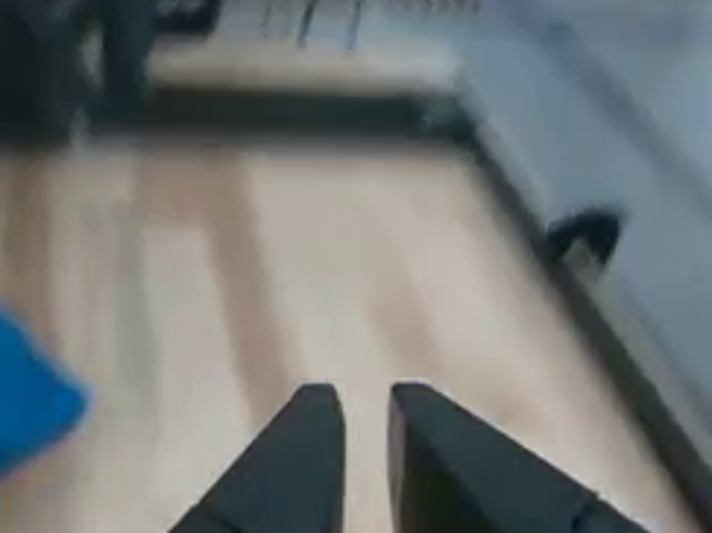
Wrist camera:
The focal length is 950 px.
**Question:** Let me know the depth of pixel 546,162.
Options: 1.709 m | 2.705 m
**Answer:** 2.705 m

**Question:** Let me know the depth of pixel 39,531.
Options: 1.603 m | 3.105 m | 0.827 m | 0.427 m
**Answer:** 0.427 m

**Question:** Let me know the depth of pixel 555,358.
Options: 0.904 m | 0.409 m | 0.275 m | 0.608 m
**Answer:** 0.608 m

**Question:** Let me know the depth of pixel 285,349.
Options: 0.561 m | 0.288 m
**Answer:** 0.561 m

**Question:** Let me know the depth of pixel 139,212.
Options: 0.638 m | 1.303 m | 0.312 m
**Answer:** 0.638 m

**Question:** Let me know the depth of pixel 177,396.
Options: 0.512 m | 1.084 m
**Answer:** 0.512 m

